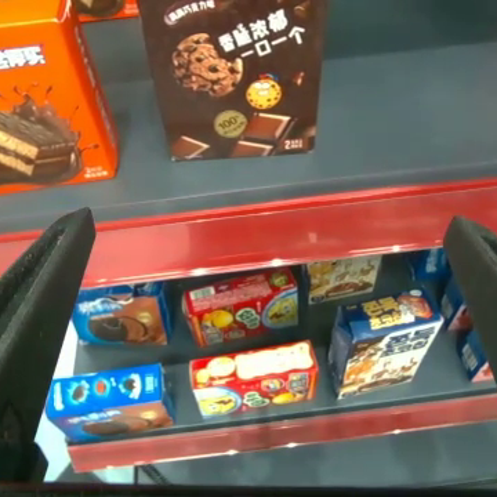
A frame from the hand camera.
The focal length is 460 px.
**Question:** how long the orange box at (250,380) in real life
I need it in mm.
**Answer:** Around 134 mm, longest side.

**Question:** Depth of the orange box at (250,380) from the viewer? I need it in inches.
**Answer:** I'd say 19.3 in.

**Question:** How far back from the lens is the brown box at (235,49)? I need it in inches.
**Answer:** 8.1 in.

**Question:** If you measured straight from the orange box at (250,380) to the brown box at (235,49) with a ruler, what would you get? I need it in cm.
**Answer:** Close to 36.6 cm.

